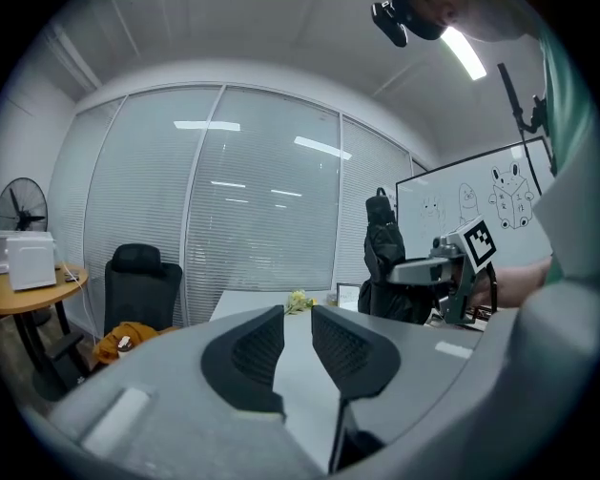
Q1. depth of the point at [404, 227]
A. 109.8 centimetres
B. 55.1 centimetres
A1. A.

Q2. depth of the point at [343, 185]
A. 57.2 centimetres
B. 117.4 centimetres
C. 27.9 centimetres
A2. B.

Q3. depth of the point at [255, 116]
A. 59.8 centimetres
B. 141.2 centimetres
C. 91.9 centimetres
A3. C.

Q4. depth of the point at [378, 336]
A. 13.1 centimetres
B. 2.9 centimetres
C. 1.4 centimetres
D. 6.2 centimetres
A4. D.

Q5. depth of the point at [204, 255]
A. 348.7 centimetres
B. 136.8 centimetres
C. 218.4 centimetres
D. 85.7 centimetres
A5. D.

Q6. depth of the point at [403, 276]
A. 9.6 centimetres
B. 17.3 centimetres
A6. B.

